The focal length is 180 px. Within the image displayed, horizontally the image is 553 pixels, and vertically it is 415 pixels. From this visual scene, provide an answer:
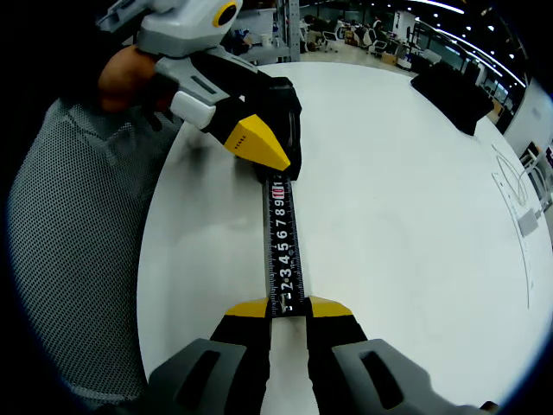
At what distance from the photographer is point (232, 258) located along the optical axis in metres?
0.142

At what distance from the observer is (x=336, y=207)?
0.159 meters

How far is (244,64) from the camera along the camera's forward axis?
146mm

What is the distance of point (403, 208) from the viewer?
0.505 feet

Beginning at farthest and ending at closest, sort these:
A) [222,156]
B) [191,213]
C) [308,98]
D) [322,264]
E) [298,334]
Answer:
[308,98] → [222,156] → [191,213] → [322,264] → [298,334]

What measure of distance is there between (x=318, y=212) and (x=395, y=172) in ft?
0.349

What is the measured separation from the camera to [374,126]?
0.714 feet

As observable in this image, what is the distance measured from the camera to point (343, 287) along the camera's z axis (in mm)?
126

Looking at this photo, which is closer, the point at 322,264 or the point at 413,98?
the point at 322,264

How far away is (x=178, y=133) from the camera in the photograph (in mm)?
242

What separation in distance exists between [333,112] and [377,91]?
0.554 ft

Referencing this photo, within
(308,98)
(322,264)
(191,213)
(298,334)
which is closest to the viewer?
(298,334)

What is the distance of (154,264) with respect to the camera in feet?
0.465

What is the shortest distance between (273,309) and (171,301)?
9.4 centimetres

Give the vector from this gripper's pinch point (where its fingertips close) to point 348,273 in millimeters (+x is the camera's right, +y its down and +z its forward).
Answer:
(46, -14, 5)

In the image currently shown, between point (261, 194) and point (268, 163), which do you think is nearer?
point (268, 163)

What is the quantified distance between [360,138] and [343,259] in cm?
15.5

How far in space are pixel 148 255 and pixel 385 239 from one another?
0.747 ft

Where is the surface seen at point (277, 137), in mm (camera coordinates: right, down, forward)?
(-5, -58, 135)

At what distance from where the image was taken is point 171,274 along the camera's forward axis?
0.137m

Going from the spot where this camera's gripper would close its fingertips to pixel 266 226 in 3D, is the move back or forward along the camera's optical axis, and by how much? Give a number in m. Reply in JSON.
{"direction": "forward", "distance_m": 0.029}

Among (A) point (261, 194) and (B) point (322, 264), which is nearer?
(B) point (322, 264)

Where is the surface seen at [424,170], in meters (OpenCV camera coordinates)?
(0.177, -0.052, 0.176)

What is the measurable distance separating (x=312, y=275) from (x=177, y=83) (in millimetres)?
173

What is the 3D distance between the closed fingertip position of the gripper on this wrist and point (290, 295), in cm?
1.3

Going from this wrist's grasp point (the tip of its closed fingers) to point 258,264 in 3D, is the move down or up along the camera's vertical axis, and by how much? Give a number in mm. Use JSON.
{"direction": "up", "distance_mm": 20}

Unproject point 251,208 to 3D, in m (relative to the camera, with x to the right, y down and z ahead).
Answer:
(-0.030, -0.003, 0.164)
